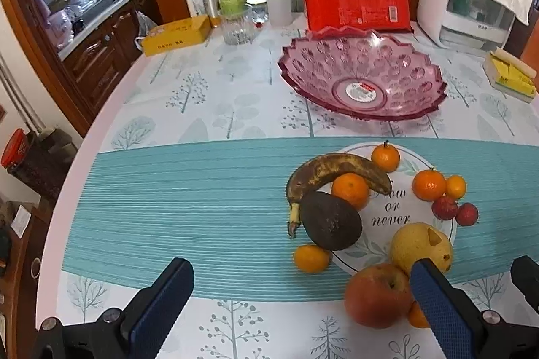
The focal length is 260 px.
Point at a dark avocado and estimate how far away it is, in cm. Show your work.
Position in the image: (332, 222)
Opposite edges: (300, 212), (361, 233)
Size in the image = sqrt((361 - 300)^2 + (233 - 212)^2) = 65 px
Physical size: about 6.9 cm
Distance from the camera = focal length * physical size / size in the image = 260 * 6.9 / 65 = 27.6 cm
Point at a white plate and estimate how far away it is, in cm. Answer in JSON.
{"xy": [390, 212], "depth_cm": 31.6}
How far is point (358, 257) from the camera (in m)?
0.289
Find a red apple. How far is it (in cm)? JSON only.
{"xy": [379, 298], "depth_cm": 21.6}
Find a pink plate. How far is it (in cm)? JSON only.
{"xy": [358, 73], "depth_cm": 45.9}
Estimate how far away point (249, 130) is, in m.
0.393
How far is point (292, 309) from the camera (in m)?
0.260
